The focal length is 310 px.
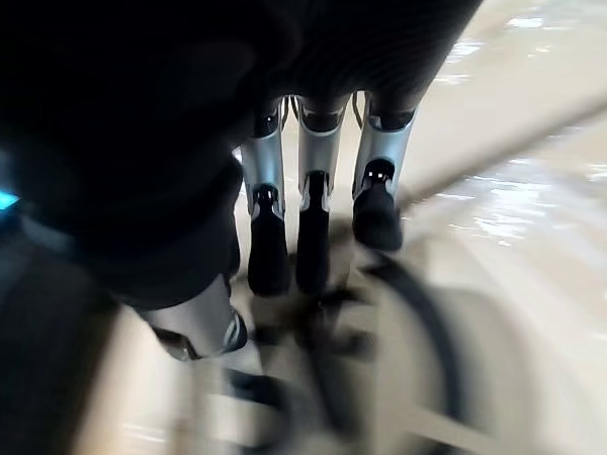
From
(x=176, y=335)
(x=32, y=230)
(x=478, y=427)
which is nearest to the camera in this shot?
(x=32, y=230)

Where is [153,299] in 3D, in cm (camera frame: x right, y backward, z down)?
(-4.1, -8.1, 2.0)

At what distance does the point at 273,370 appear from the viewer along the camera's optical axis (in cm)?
16.7

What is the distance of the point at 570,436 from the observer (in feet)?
0.395

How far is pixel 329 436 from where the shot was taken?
159mm

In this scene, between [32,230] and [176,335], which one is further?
[176,335]

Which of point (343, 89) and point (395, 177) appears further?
point (395, 177)

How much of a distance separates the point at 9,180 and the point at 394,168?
4.21 inches

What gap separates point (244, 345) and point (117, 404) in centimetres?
7.6

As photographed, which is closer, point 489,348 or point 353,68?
point 353,68

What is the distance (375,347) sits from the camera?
162 millimetres

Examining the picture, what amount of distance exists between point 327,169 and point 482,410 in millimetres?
122

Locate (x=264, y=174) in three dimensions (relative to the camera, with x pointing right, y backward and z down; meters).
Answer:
(-0.016, -0.128, -0.022)

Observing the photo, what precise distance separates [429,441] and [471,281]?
7.8 centimetres

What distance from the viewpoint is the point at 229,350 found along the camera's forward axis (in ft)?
0.355

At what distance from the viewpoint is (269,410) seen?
0.530 ft

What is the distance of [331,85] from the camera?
7.6 centimetres

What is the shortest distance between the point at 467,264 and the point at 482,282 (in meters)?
0.011

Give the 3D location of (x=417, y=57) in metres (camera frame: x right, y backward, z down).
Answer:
(0.024, -0.068, -0.036)

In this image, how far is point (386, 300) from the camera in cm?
16.1

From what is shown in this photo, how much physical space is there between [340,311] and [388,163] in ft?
0.304

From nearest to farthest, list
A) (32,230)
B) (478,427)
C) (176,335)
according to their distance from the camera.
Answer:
(32,230) < (176,335) < (478,427)

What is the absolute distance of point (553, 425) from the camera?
0.403ft
